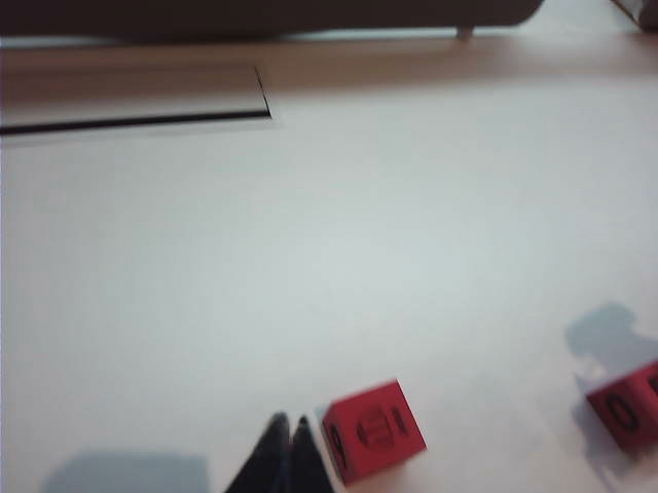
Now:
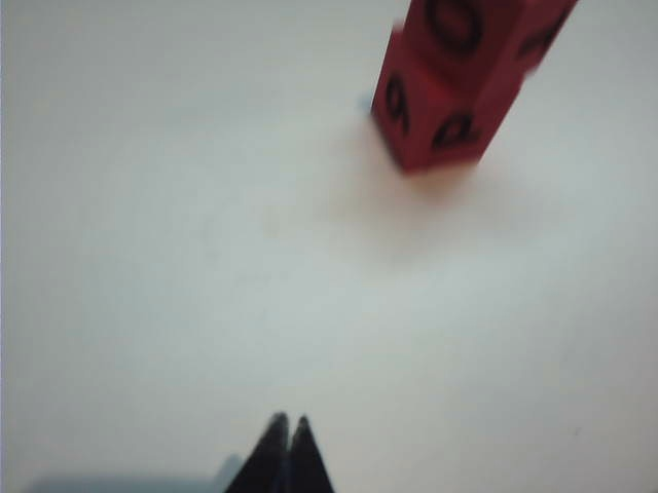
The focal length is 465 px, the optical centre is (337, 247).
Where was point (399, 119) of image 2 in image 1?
[341, 455]
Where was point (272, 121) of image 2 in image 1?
[245, 443]
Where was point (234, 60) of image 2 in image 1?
[217, 379]
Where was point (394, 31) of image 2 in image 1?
[334, 403]
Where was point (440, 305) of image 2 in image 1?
out of view
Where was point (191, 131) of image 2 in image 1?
[182, 464]
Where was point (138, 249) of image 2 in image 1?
out of view
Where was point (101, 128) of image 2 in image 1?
[113, 470]
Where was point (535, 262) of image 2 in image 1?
out of view
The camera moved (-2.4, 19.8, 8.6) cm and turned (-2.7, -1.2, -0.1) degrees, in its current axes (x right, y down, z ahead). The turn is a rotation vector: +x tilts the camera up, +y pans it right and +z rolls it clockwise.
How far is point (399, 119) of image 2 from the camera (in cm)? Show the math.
In image 1: (341, 455)
Lens distortion: small
Without the rotation = (341, 455) rotated by (2.7, 1.2, 0.1) degrees = (350, 429)
Disparity in y = 429 − 119 = 310 px
Pixels from centre = 429 − 247 = 182 px
Depth = (focal length × move down − pixels from centre × move ahead) ÷ disparity = (465 × 19.8 − 182 × 8.6) ÷ 310 = (9207 − 1565.2) ÷ 310 = 7641.8 ÷ 310 = 24.7 cm
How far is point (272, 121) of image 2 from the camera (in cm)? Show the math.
In image 1: (245, 443)
Lens distortion: small
Without the rotation = (245, 443) rotated by (2.7, 1.2, 0.1) degrees = (256, 417)
Disparity in y = 417 − 121 = 296 px
Pixels from centre = 417 − 247 = 170 px
Depth = (focal length × move down − pixels from centre × move ahead) ÷ disparity = (465 × 19.8 − 170 × 8.6) ÷ 296 = (9207 − 1462) ÷ 296 = 7745 ÷ 296 = 26.2 cm
